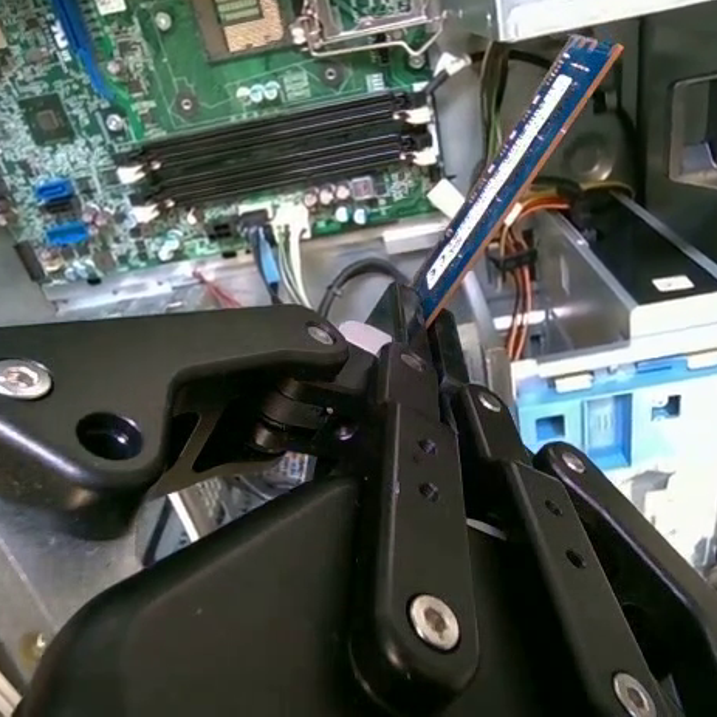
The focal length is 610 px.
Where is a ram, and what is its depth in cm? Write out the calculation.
Location: (516, 180)
Opposite edges: (420, 300), (597, 42)
Apparent size = √((597 - 420)² + (300 - 42)²) = 313 px
True size ≈ 6.9 cm
Distance = focal length · true size / apparent size = 610 · 6.9 / 313 = 13.4 cm
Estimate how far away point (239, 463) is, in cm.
10.8
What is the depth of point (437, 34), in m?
0.288
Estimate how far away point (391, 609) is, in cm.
6.4
